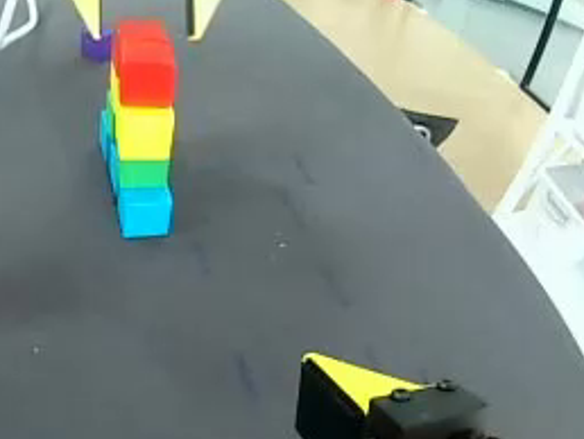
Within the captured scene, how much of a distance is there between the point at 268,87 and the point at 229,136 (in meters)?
0.11

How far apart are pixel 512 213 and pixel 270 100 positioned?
1.39 metres

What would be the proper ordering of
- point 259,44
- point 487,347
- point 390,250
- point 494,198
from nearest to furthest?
1. point 487,347
2. point 390,250
3. point 259,44
4. point 494,198

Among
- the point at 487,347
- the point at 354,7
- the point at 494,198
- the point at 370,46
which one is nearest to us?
the point at 487,347

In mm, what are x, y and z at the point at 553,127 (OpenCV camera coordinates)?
(849, -261, 1334)

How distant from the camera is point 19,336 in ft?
0.74

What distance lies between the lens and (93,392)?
21.8 cm

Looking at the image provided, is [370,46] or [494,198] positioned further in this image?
[370,46]

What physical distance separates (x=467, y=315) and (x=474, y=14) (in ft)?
13.57

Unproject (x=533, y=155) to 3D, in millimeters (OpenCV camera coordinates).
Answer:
(821, -193, 1444)

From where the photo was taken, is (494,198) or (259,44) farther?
(494,198)

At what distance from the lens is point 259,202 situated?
36.0 cm

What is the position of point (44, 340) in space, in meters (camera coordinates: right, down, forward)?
(-0.130, 0.068, 0.228)

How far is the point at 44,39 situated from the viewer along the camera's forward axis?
46.8 centimetres

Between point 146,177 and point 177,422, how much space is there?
147 mm

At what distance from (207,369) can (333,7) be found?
350.1cm

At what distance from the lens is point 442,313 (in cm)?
33.1

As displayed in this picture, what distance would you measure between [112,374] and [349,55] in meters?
2.72

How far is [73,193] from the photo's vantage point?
31.3 cm

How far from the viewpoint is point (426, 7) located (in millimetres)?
4115

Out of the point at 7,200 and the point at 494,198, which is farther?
the point at 494,198

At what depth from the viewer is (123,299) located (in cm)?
26.5

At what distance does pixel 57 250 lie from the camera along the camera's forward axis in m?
0.27
